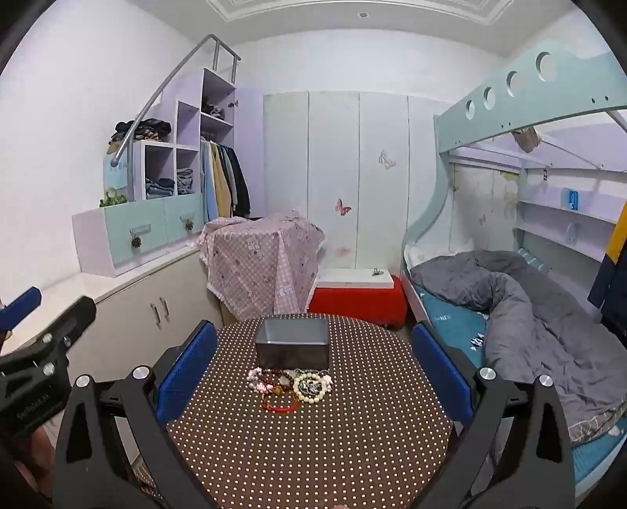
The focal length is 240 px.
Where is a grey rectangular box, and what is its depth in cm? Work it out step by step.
Pixel: (294, 345)
Edge pixels: (254, 343), (330, 343)
Size in pixels = 330 - 254 = 76 px
Actual size ~ 14.1 cm
Depth = focal length * actual size / size in pixels = 240 * 14.1 / 76 = 44.5 cm
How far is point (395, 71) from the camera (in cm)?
146.2
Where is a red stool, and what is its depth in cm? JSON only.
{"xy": [361, 300], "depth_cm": 164.3}
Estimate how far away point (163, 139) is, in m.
1.027
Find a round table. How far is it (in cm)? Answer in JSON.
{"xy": [314, 443], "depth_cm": 27.6}
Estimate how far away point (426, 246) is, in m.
1.789
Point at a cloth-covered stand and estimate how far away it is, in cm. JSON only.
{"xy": [263, 262], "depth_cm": 125.2}
